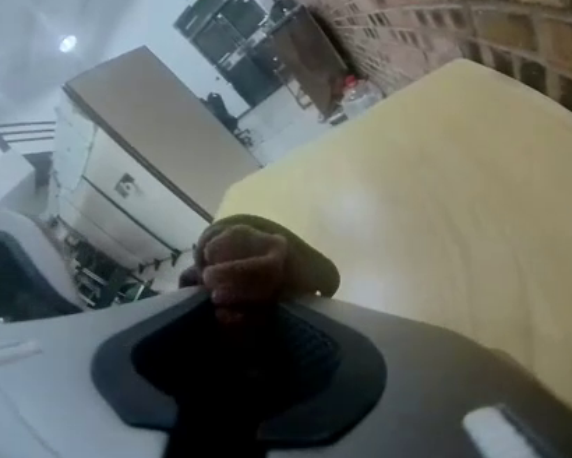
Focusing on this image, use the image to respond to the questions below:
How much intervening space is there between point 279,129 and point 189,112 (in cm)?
155.2

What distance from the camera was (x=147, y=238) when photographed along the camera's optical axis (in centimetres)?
211.9

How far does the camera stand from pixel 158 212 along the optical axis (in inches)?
66.64

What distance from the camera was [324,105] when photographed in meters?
1.651

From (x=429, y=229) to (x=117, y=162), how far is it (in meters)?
1.810

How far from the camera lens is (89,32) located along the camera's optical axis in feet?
7.730

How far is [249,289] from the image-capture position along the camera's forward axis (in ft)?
0.288

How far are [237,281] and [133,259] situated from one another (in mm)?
3563

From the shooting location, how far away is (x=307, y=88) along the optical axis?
1.549 m

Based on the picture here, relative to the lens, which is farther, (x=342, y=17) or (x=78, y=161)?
(x=78, y=161)

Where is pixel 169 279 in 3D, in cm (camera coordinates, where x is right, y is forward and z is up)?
(-124.6, 211.1, -60.6)

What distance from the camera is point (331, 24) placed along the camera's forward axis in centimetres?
109.8

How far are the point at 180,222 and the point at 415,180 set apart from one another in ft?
6.143

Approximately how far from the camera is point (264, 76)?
4.018 metres

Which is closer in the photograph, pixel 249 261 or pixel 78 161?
pixel 249 261

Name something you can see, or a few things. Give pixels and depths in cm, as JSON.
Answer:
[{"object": "cloth", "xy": [239, 256], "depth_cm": 9.8}]

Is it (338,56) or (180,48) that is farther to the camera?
(180,48)

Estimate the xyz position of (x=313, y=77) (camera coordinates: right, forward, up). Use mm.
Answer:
(265, 1428, 1184)
